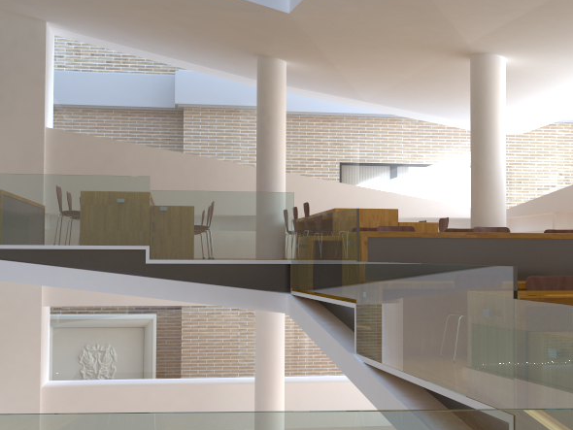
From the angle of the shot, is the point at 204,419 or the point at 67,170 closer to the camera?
the point at 204,419

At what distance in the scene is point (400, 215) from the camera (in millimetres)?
14489

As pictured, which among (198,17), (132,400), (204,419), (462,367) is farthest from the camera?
(132,400)

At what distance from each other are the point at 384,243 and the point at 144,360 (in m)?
7.80

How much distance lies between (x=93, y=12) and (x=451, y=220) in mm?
6832

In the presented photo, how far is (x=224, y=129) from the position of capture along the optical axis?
14.4 m

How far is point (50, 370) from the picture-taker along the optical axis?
45.5 feet

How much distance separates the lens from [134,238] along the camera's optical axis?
9500mm

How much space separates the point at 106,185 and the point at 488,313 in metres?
5.74

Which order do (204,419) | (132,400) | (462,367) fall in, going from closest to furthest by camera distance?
1. (204,419)
2. (462,367)
3. (132,400)

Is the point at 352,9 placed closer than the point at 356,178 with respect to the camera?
Yes

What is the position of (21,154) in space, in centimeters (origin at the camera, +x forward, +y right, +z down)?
(1363, -414, -94)

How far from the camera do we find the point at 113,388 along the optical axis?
1375cm

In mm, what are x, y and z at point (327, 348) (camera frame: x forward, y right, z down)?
(7934, 382, 1238)

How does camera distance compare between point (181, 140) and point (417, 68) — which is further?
point (181, 140)

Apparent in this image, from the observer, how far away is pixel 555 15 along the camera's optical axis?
854 centimetres

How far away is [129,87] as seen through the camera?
46.7ft

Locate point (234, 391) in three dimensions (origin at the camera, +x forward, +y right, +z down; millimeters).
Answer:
(13996, -842, 2872)

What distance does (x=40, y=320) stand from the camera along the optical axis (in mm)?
13542

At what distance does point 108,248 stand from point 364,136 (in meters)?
6.44

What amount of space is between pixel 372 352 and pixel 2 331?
27.7 feet

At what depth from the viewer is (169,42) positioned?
13087 mm

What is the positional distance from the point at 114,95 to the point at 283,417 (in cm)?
1161
